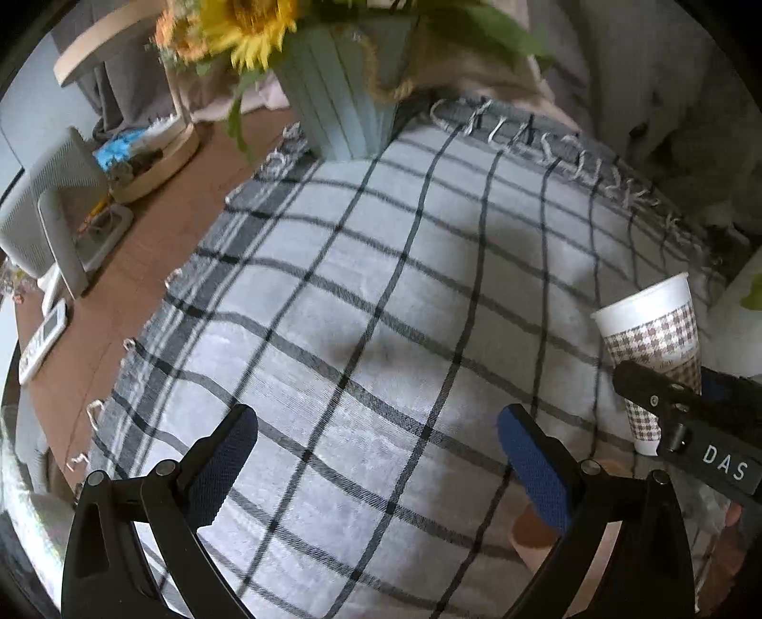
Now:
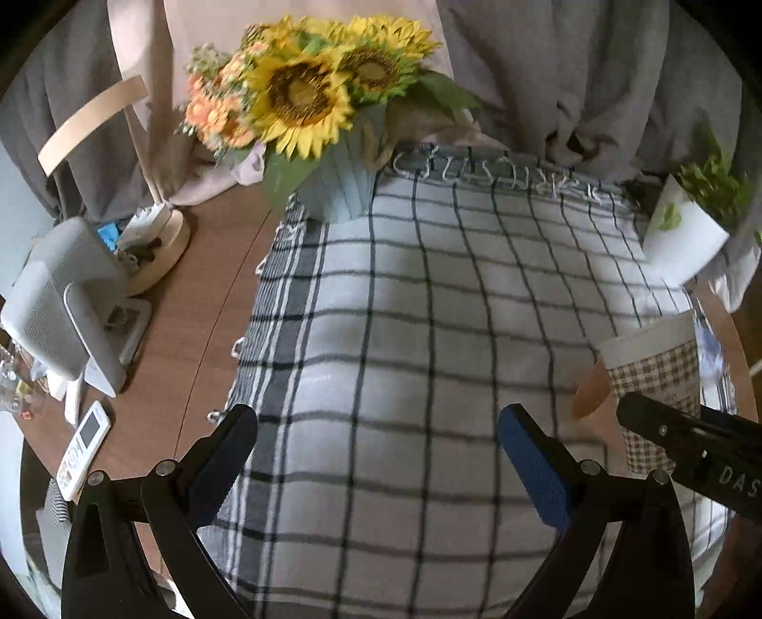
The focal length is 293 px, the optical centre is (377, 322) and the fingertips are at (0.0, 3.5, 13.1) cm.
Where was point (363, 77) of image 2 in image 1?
out of view
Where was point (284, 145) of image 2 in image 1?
[238, 55]
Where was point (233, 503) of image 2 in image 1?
[116, 437]
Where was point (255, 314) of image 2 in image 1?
[200, 245]
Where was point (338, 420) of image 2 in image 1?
[218, 395]
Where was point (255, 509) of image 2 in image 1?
[126, 450]
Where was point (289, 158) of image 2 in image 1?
[241, 69]
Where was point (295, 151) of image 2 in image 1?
[244, 60]
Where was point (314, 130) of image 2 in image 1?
[266, 34]
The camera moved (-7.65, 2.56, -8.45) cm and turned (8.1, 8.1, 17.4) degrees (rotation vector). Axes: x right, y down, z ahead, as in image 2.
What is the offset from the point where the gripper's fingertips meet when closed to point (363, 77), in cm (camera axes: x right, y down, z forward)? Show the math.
Match in image 1: out of view, so can't triangulate
Depth ≈ 16.7 cm
Right of the camera ≈ -1.1 cm
Down from the camera ≈ -19.0 cm
Offset = (right, down, depth) - fingertips = (-1.1, -19.0, 16.7) - (0.0, 3.5, 13.1) = (-1.1, -22.5, 3.6) cm
Would the fingertips close on that exact spot? no
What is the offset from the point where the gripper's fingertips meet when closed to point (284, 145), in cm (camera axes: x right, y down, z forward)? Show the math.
Match in image 1: (238, 55)
Lens distortion: too large to triangulate
Depth ≈ 20.1 cm
Right of the camera ≈ -7.7 cm
Down from the camera ≈ -14.6 cm
Offset = (right, down, depth) - fingertips = (-7.7, -14.6, 20.1) - (0.0, 3.5, 13.1) = (-7.7, -18.1, 7.0) cm
Would the fingertips close on that exact spot? no
